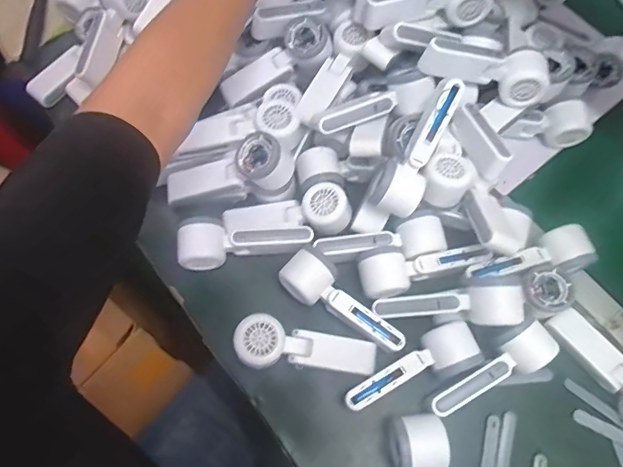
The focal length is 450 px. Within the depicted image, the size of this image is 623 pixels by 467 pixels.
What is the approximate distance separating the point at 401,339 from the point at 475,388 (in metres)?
0.098

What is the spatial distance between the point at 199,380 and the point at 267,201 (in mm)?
336

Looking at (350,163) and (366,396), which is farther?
(350,163)

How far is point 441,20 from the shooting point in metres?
0.609

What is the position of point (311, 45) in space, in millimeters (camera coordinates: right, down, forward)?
(0, -252, 608)

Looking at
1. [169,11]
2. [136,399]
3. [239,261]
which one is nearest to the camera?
[169,11]

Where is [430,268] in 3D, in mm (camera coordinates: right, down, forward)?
(147, 43, 559)

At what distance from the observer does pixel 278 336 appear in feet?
1.672

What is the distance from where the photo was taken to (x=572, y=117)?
0.611m

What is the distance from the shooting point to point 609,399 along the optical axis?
0.542 metres

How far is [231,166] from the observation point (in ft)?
1.861

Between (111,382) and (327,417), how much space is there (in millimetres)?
398

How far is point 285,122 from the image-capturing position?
57.3cm

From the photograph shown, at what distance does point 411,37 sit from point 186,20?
29.9 centimetres

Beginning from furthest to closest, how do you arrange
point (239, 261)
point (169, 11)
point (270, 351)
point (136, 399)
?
1. point (136, 399)
2. point (239, 261)
3. point (270, 351)
4. point (169, 11)

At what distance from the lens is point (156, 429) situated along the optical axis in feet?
2.291

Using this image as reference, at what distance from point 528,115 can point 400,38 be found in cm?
22.0

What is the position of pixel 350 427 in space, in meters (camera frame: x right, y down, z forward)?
(0.045, 0.224, 0.523)

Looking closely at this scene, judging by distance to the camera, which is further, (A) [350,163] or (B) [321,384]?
(A) [350,163]

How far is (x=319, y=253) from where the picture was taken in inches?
22.46

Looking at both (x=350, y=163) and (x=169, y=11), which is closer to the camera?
(x=169, y=11)

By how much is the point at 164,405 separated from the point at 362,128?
54.8 centimetres

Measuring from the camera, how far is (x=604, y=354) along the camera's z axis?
1.777 feet
